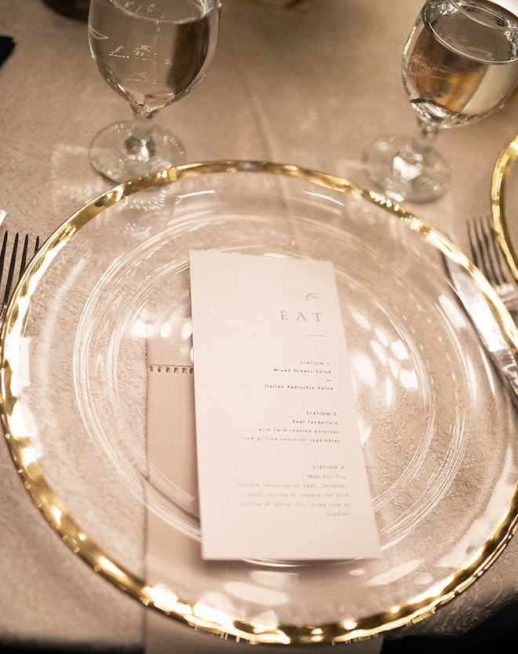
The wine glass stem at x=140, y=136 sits 69 centimetres from the camera.
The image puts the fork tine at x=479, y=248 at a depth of 71 centimetres.
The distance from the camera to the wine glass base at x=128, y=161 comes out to 67 centimetres.
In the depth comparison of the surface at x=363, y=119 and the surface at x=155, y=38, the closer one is the surface at x=155, y=38.
